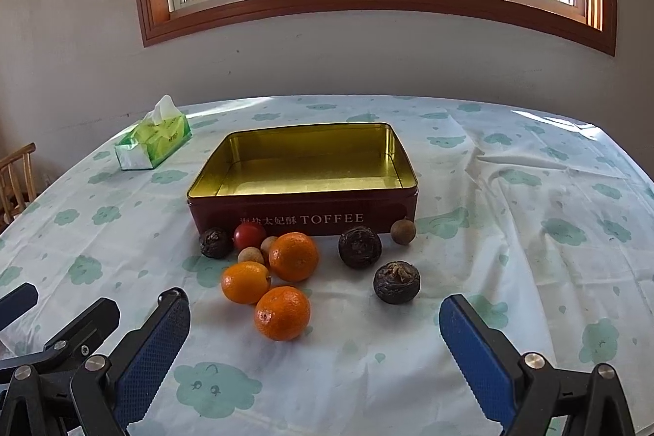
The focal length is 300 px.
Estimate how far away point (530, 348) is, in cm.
16.6
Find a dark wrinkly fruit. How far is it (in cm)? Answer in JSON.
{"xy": [396, 281], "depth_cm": 22.1}
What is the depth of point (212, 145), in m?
0.523
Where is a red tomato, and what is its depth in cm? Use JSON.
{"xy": [249, 234], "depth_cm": 27.7}
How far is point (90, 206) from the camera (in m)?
0.393
